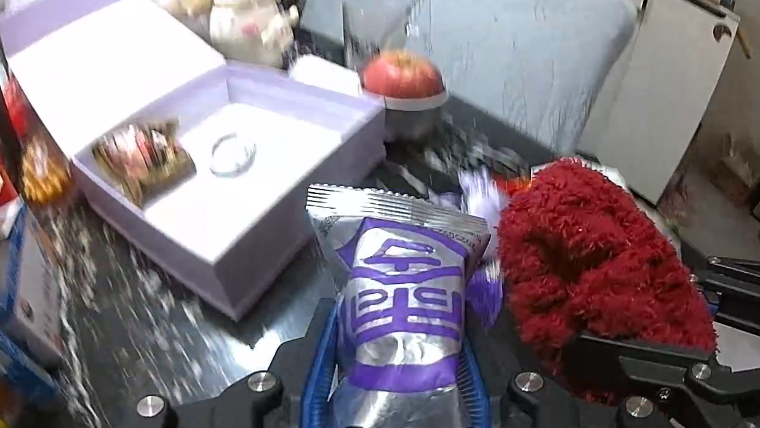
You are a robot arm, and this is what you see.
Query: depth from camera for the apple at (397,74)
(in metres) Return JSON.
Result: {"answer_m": 0.343}
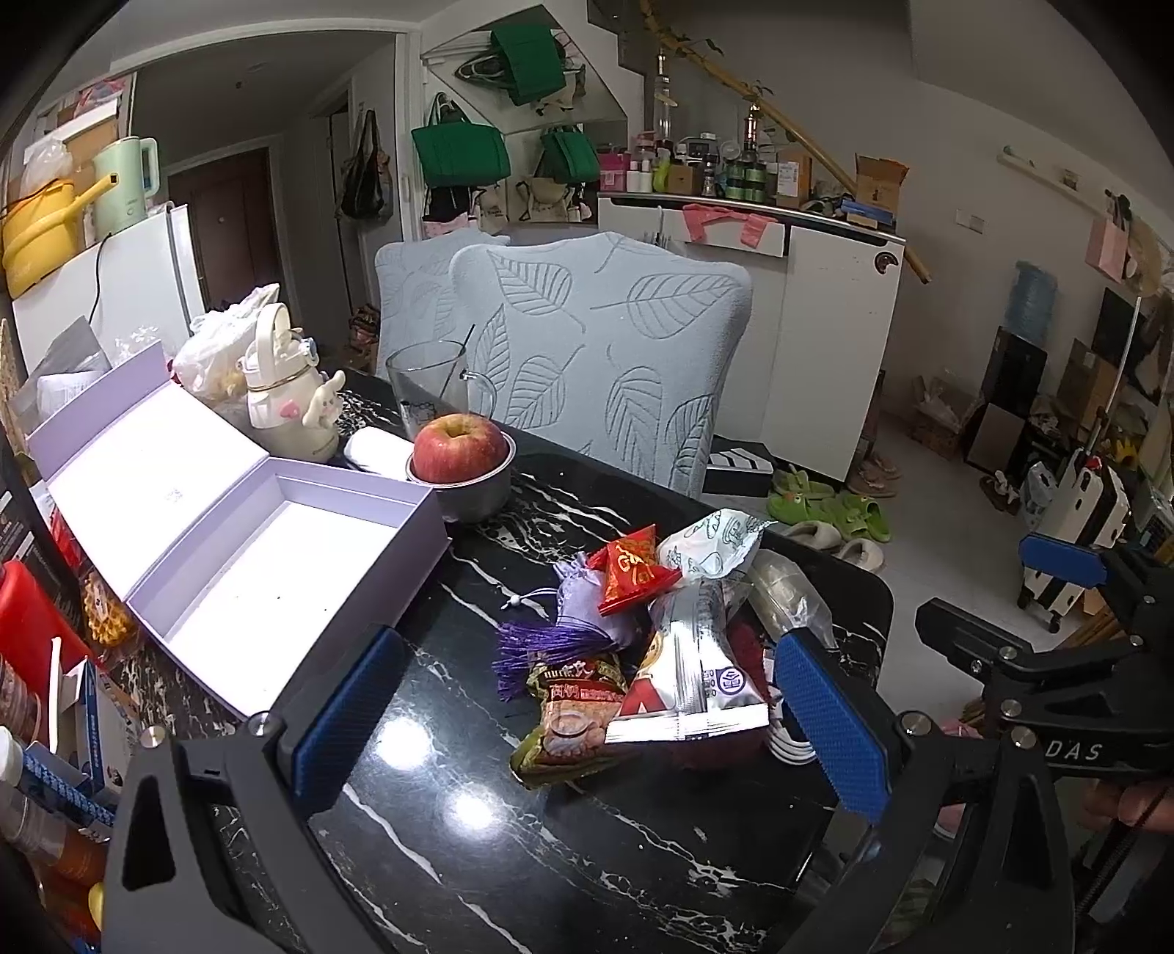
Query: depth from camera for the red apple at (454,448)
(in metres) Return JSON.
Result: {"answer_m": 0.342}
